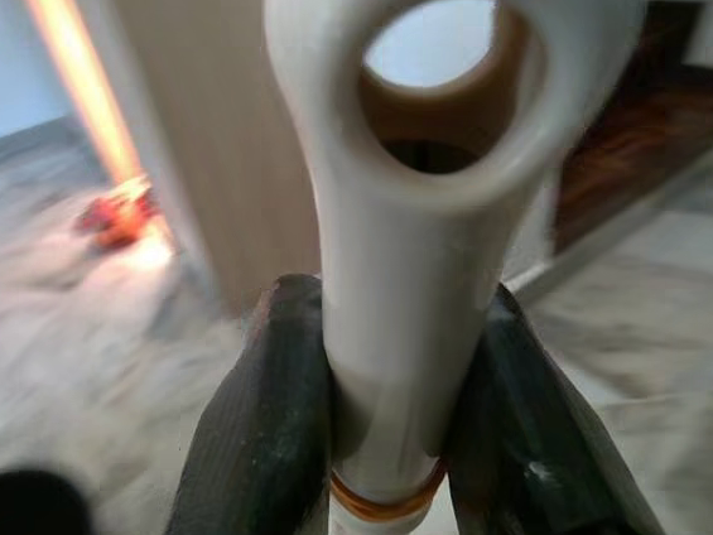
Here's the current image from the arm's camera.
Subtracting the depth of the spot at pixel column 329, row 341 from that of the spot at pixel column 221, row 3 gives 0.827 meters.
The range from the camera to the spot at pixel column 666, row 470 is 0.830 meters.
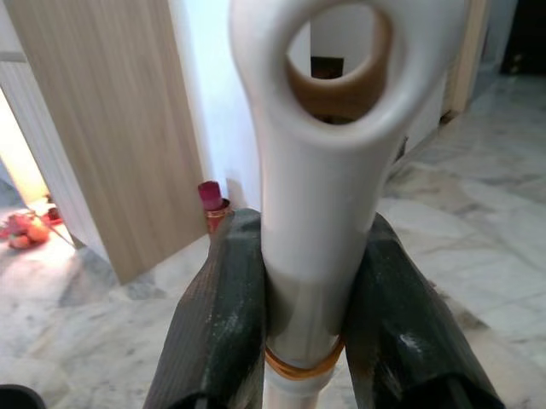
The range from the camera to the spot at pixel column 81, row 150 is 1.002 meters.
